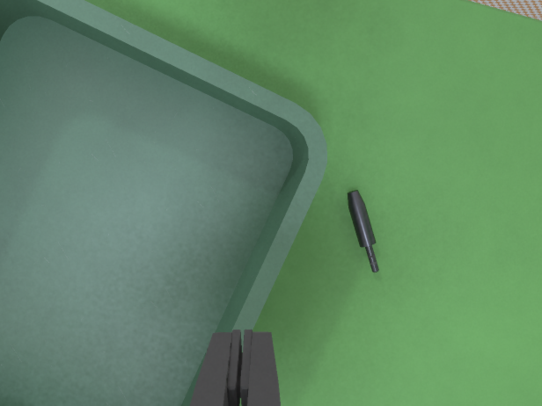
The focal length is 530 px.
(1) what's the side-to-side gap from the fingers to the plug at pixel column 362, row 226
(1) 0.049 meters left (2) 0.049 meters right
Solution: (2) 0.049 meters right
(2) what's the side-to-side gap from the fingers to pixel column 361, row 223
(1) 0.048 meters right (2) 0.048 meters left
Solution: (1) 0.048 meters right
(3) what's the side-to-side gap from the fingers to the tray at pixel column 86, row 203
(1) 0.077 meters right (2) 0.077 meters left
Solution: (2) 0.077 meters left
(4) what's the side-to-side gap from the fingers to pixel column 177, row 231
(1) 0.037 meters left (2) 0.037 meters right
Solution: (1) 0.037 meters left
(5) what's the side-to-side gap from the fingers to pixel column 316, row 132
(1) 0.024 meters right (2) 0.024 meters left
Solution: (1) 0.024 meters right
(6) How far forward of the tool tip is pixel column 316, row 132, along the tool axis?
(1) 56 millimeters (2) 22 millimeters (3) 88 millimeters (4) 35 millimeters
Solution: (3) 88 millimeters
